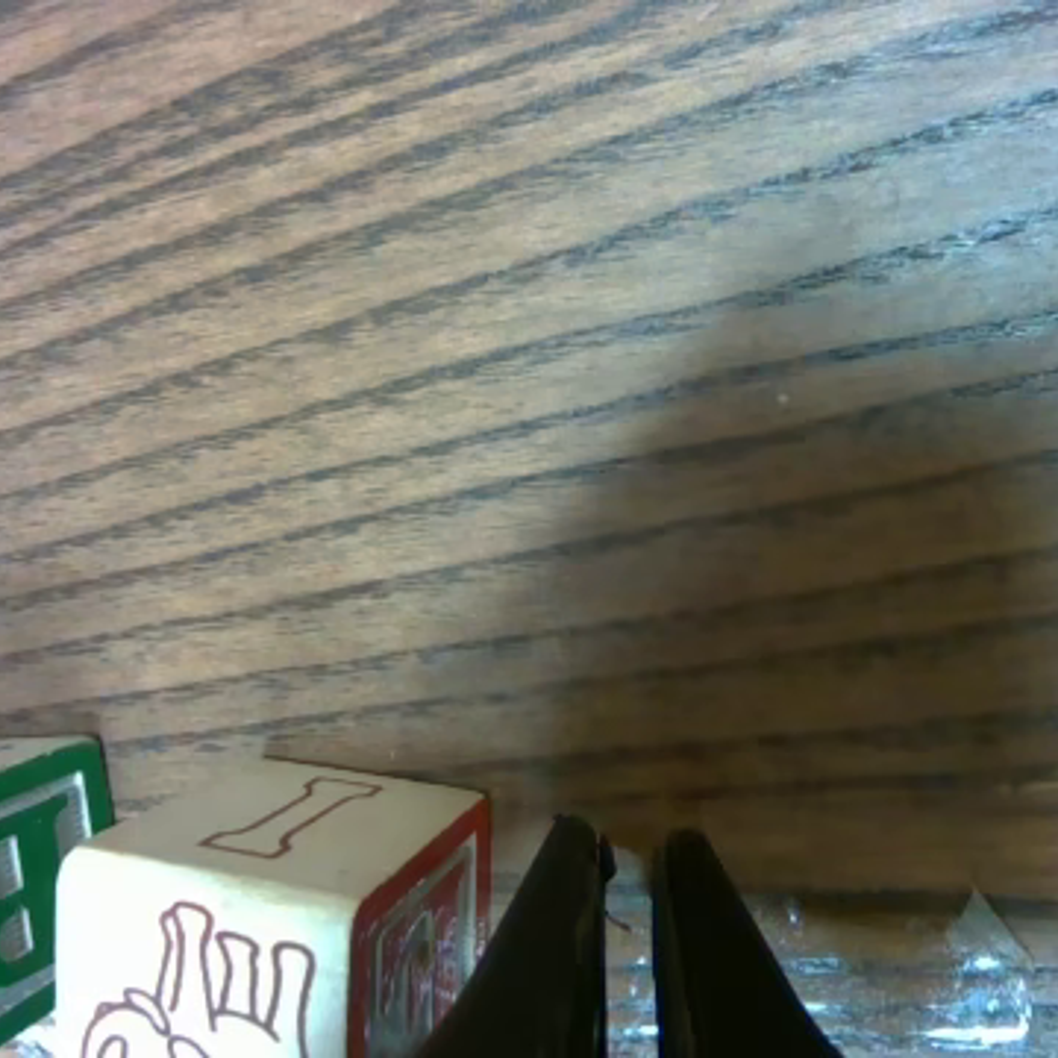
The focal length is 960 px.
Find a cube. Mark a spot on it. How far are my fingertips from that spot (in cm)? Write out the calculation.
Where the fingertips would meet: pixel (654, 875), depth ≈ 9.5 cm
Cube: pixel (274, 906), depth ≈ 8.1 cm
Forward = object depth − fingertip depth = 8.1 − 9.5 = -1.4 cm
Right of the fingertips ≈ -3.2 cm
Down from the fingertips ≈ -0.2 cm
Straight-line distance = √(forward² + right² + down²) = √((-1.4)² + (-3.2)² + (-0.2)²) = 3.5 cm
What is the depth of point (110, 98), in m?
0.114
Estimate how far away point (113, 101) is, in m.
0.114
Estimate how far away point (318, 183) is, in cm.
10.8
